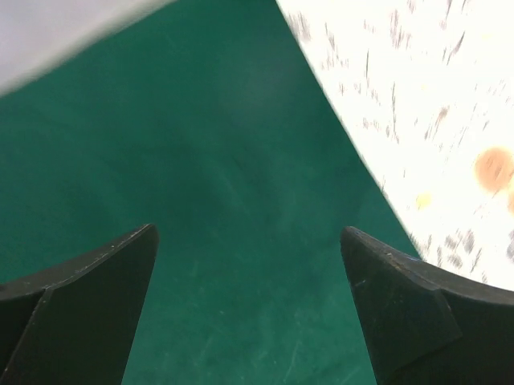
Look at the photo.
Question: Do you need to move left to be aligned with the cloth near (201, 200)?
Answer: yes

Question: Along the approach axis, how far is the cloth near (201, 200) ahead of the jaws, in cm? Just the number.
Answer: 7.5

